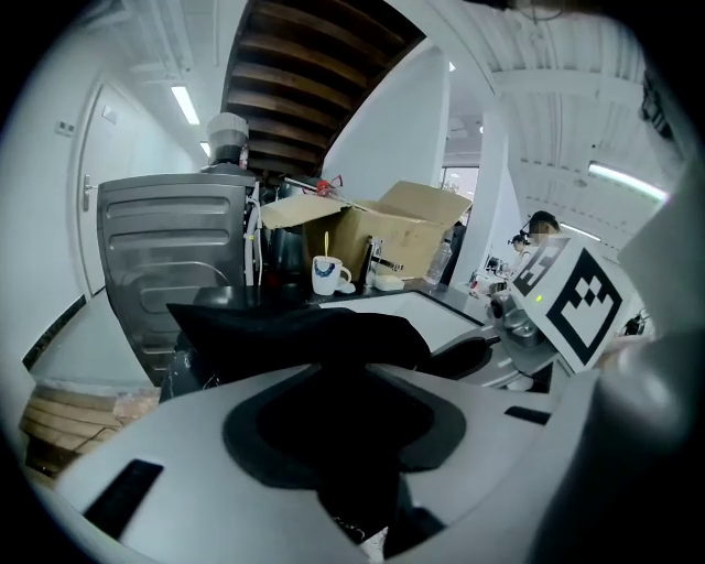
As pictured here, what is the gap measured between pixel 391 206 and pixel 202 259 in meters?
1.047

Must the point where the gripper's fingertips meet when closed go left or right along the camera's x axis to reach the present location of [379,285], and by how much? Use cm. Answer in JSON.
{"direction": "right", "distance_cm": 9.1}

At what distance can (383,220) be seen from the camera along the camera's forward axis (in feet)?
1.777

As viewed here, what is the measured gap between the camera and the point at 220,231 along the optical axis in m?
0.415

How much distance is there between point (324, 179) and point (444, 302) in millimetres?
2347

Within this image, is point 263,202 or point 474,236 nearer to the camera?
point 474,236

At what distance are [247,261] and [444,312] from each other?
2.283ft

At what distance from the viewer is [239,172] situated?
3.163ft

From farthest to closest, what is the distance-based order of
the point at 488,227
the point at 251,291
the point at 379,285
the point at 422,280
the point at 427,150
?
the point at 488,227
the point at 427,150
the point at 422,280
the point at 379,285
the point at 251,291

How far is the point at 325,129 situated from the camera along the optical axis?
4.844ft

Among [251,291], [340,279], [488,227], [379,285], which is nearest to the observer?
[251,291]

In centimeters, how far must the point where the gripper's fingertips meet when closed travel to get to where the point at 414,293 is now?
60.0

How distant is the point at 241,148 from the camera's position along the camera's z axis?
1.000m

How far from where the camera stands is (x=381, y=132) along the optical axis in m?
1.222

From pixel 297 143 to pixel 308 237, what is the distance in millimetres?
1716

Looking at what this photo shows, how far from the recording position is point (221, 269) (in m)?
0.455

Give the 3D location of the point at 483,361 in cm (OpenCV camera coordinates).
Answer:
(11.6, 7.0, 11.7)

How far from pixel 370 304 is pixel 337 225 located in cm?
29.4

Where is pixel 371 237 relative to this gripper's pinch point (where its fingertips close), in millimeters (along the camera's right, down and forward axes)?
(60, -207, 435)

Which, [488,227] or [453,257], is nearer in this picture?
[488,227]

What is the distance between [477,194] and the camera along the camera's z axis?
53.03 inches

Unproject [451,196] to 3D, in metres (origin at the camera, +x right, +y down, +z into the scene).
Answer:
(0.581, -0.504, 0.822)

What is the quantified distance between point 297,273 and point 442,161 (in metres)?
1.497

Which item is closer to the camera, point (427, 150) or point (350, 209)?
point (350, 209)

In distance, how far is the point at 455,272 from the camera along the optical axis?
5.379ft

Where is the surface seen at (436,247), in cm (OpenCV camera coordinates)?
(42.9, -18.0, 77.4)
